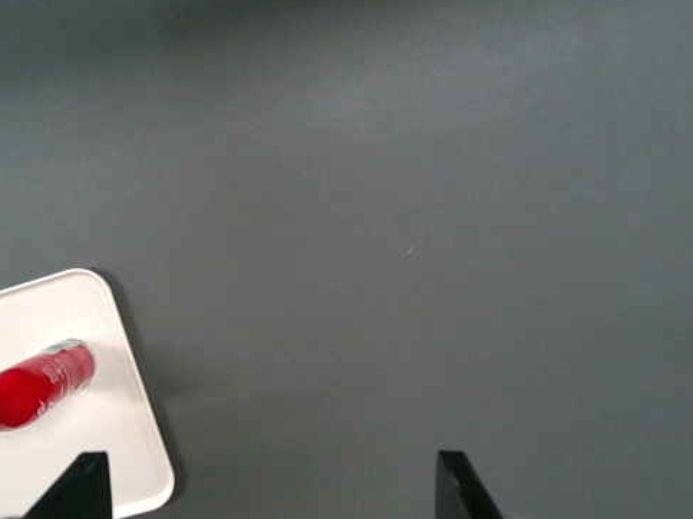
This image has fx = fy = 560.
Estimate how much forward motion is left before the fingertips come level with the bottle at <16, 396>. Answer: about 28.7 cm
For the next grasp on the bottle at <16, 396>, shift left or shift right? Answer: left
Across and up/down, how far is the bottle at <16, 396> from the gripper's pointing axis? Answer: left 22.7 cm; down 8.7 cm
